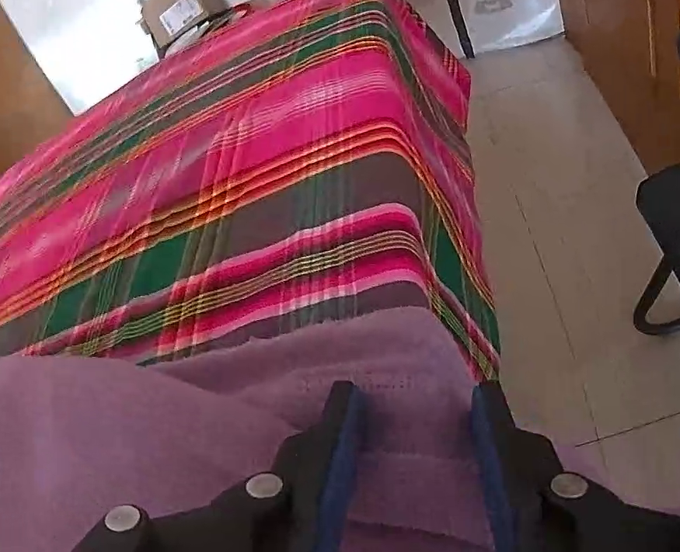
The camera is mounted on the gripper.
**Report the depth value at the surface at 169,210. Answer in centimeters. Round it. Reply in plain English.**
About 26 centimeters from the camera.

**Taking 70 centimeters as the threshold, is the surface at 97,43 beyond it from the camera?**
Yes

**Find the distance between the surface at 360,452 and the camera. Answer in centimeters. Round it. Reply in plain English.**
12 centimeters or so.

**Farther one, the surface at 636,107 or the surface at 337,452? Reply in plain English.**
Farther: the surface at 636,107

**Distance of the surface at 629,233 from the lens? Answer in centimeters. Round it. Reply in plain English.**
89 centimeters.

**What's the camera depth reading for the surface at 231,461? Answer in centimeters. Round it. Reply in plain English.**
It's 12 centimeters away.

**Say how far the surface at 97,43 is from the surface at 636,107. Answer in centimeters. Round it. Reply in plain English.**
About 165 centimeters, straight-line.

